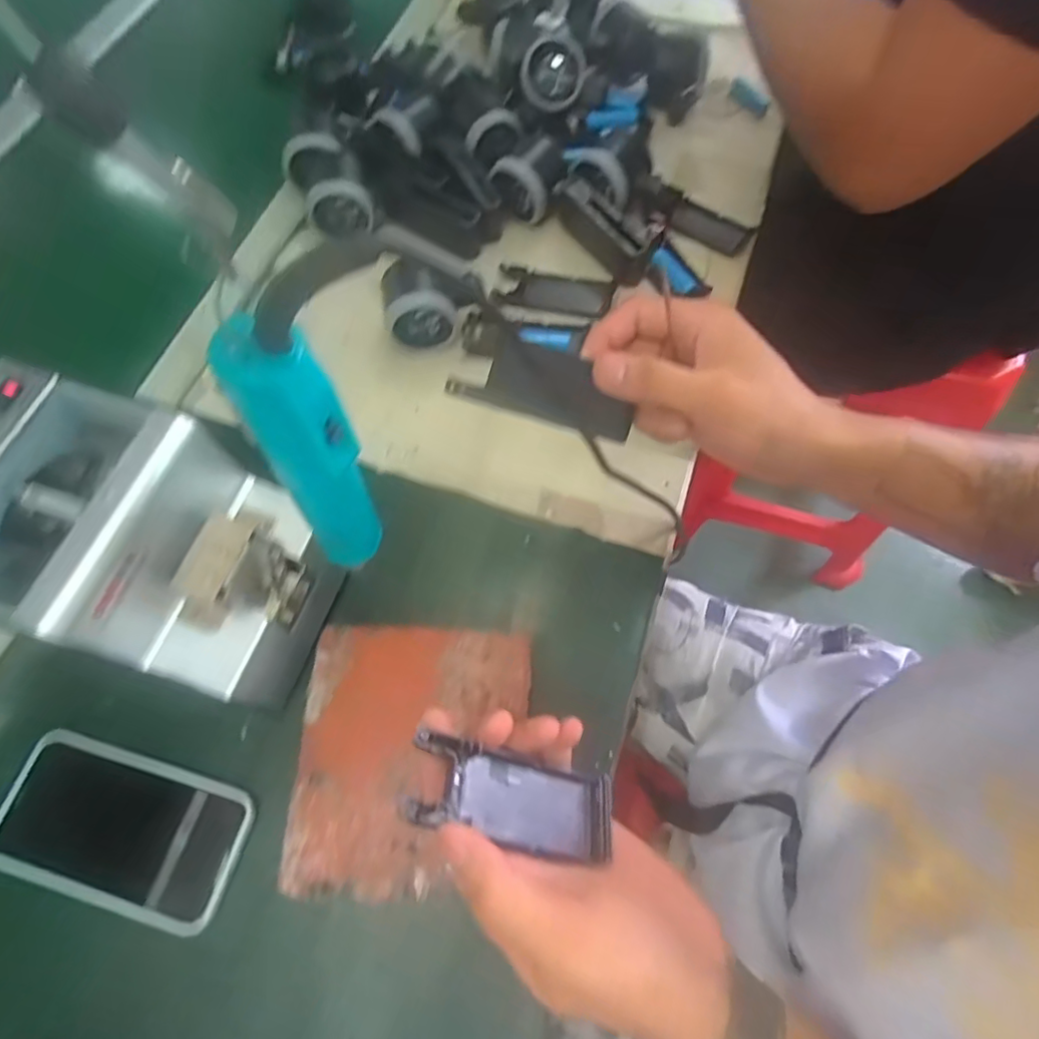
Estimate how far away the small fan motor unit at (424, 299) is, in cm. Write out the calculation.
Edge pixels: (415, 262), (415, 350)
True size: about 7.1 cm
Apparent size = 350 - 262 = 88 px
Focal length: about 600 px
Depth = focal length * true size / apparent size = 600 * 7.1 / 88 = 48.4 cm
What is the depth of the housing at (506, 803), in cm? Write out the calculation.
Edge pixels: (404, 801), (611, 856)
True size: about 9.8 cm
Apparent size = sqrt((611 - 404)^2 + (856 - 801)^2) = 214 px
Depth = focal length * true size / apparent size = 600 * 9.8 / 214 = 27.5 cm
